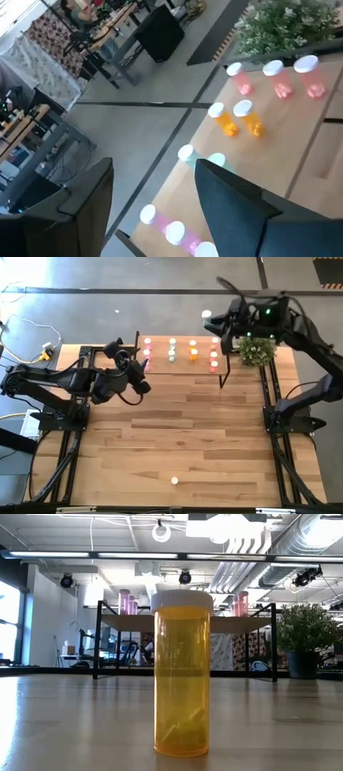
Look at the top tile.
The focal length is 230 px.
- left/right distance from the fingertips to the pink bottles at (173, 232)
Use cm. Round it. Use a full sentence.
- The side-to-side move that centers the gripper on the pink bottles at (173, 232) is 3 cm right.
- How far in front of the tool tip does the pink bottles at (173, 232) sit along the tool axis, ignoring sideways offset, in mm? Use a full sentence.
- The forward offset of the pink bottles at (173, 232) from the gripper's fingertips along the gripper's axis is 125 mm.
